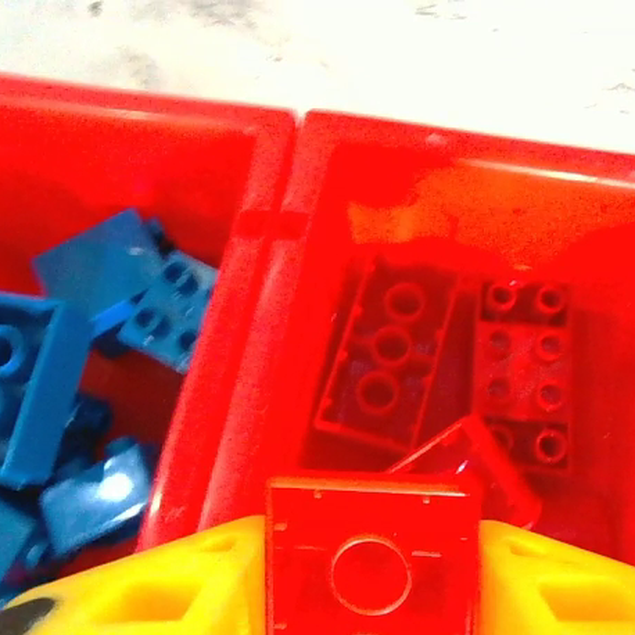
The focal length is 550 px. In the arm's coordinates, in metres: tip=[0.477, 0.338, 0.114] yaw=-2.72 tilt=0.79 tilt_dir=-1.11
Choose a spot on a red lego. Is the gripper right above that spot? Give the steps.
Red lego: at (370, 569)
Where the gripper would land: (373, 547)
Error right in the image ≈ 0.001 m
Error up in the image ≈ -0.003 m
Image right, in the arm's axes = (cos(yaw), sin(yaw)) = (cos(-2.72), sin(-2.72)) = (-0.912, -0.409)
Image up, in the arm's axes = (-sin(yaw), cos(yaw)) = (0.409, -0.912)
Move = error right × image right + error up × image up = 0.001 × (-0.912, -0.409) + (-0.003) × (0.409, -0.912) = (-0.002, 0.002) m
New position = tip + move = (0.477, 0.338) + (-0.002, 0.002) = (0.475, 0.340) m
Length of the move = √((-0.002)² + 0.002²) = 0.003 m
Lined up (within 0.02 m)? 0.003 < 0.02, so yes
